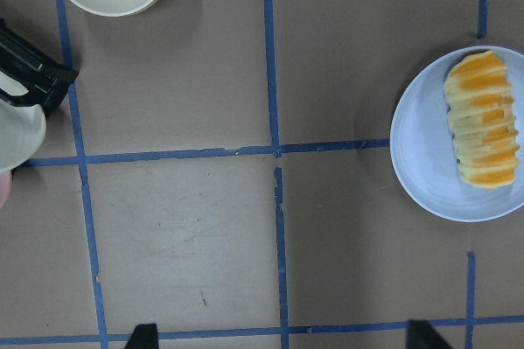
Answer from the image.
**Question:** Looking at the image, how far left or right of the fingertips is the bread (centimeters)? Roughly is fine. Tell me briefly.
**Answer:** It comes to 24 cm right.

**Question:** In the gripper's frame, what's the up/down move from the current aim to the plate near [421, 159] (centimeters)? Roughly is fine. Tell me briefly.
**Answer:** Target offset 5 cm up.

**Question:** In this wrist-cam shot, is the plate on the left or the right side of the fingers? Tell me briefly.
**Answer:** I'm going with right.

